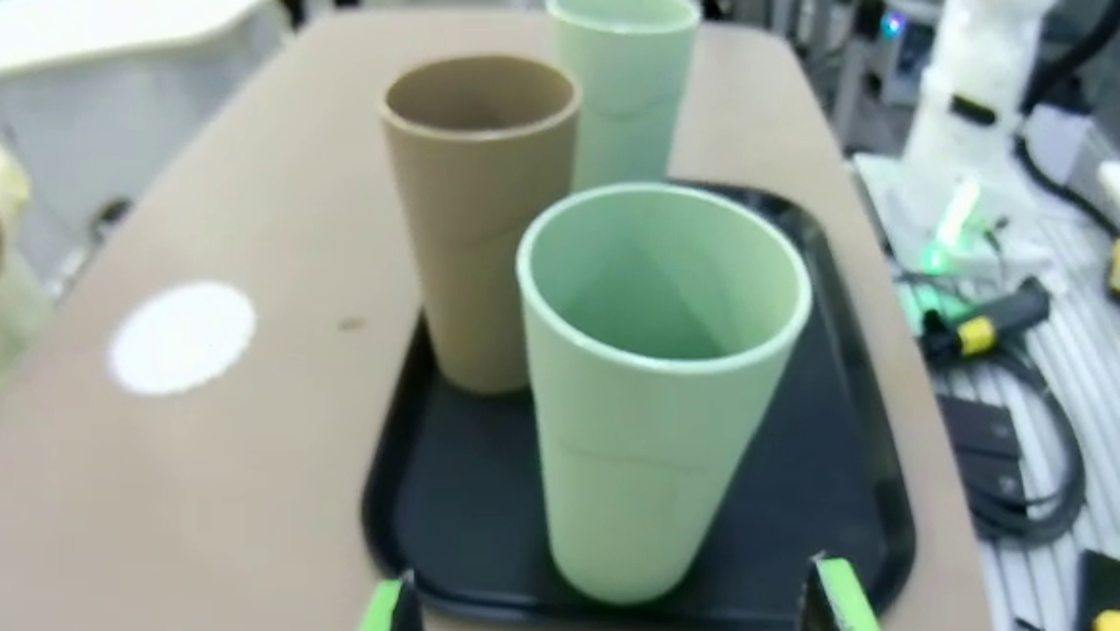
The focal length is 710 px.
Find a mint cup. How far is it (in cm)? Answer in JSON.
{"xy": [666, 299], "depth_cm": 25.9}
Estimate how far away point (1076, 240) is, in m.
0.773
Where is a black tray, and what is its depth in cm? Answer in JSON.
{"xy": [451, 492], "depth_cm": 33.5}
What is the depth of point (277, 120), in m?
0.606
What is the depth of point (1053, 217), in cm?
80.1
